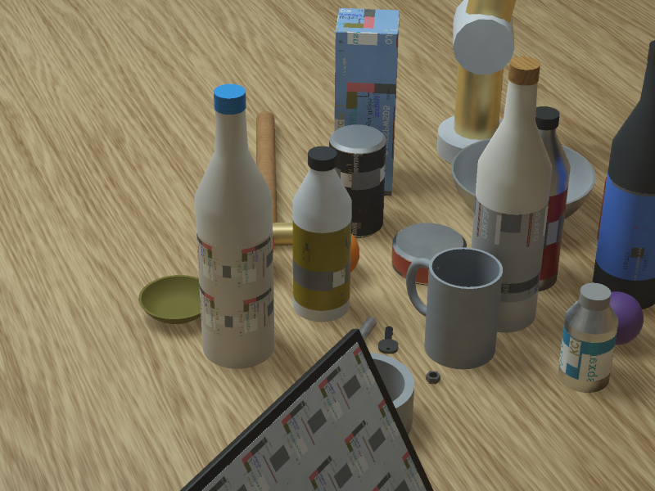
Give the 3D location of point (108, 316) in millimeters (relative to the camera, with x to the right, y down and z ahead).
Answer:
(-239, 77, 1468)

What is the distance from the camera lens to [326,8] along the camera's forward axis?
2.171 metres

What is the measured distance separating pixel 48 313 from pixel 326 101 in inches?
23.41

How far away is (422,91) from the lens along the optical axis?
1.927 metres

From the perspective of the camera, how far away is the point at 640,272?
4.778 feet

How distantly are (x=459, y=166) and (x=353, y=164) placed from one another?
0.579 feet

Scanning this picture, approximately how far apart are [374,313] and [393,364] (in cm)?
15.8

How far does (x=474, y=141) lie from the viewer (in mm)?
1732

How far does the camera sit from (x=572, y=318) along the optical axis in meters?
1.335

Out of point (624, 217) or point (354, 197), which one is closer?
point (624, 217)

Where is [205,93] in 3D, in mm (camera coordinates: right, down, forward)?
(-174, -216, 1916)

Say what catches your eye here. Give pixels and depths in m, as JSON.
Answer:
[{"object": "bottle", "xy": [322, 240], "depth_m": 1.404}, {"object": "can", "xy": [362, 174], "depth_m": 1.550}]

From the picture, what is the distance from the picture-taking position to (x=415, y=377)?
138.3 cm

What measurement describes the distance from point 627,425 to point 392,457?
0.952ft

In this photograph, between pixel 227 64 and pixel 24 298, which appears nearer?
pixel 24 298

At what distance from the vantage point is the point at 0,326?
145.1 centimetres

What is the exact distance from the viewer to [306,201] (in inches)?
54.77

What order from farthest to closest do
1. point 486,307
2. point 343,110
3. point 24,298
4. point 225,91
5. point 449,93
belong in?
point 449,93 > point 343,110 > point 24,298 > point 486,307 > point 225,91
